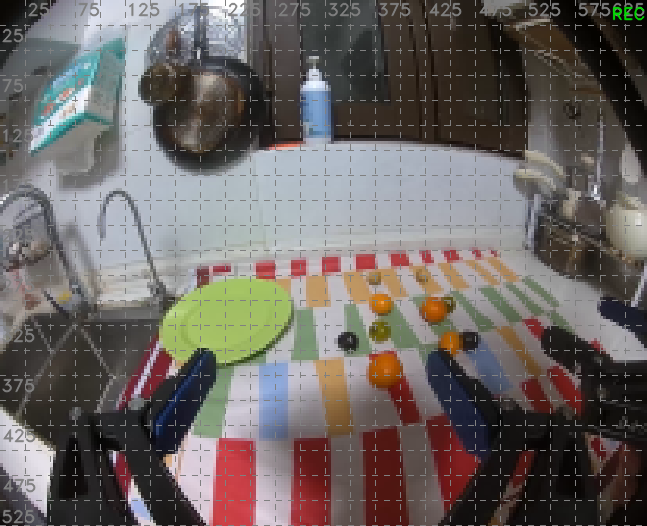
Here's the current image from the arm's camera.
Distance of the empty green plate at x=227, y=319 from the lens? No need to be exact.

around 382 mm

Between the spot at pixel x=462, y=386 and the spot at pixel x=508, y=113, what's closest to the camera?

the spot at pixel x=462, y=386

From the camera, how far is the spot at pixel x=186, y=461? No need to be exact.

around 171 mm

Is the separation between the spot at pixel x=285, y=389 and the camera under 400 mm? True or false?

true

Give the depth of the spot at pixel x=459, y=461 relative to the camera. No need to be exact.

around 160 mm

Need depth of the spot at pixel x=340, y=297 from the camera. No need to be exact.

around 429 mm

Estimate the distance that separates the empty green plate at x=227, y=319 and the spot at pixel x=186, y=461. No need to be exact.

around 238 mm

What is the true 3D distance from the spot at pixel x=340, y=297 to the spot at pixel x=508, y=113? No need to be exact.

around 701 mm

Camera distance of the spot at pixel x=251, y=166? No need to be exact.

around 448 mm

